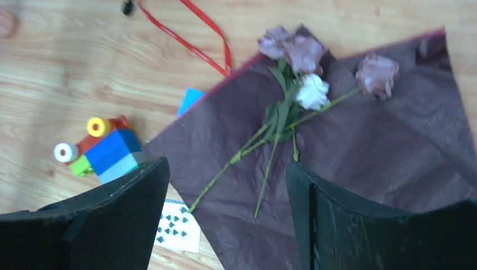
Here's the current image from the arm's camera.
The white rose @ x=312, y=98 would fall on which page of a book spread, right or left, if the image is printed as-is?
Right.
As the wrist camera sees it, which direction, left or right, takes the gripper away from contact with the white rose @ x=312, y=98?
Left.
